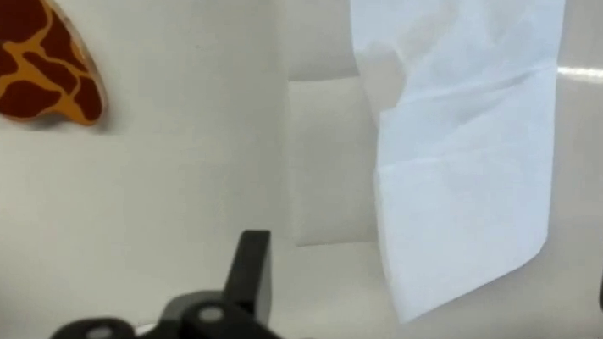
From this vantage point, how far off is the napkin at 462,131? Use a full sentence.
The distance between the camera and the napkin at 462,131 comes out to 281 millimetres.

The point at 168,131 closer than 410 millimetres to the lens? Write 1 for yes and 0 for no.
1

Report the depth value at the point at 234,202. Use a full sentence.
The distance between the lens and the point at 234,202 is 281 millimetres.

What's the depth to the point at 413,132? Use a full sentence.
The point at 413,132 is at a depth of 279 millimetres.

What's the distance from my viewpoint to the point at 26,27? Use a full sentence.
The point at 26,27 has a depth from the camera of 241 millimetres.

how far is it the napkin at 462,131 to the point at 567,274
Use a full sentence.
The segment joining the napkin at 462,131 and the point at 567,274 has a length of 98 millimetres.

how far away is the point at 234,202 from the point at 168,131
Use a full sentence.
A straight line from the point at 168,131 to the point at 234,202 would be 43 millimetres long.

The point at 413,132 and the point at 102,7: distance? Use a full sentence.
The straight-line distance between the point at 413,132 and the point at 102,7 is 141 millimetres.

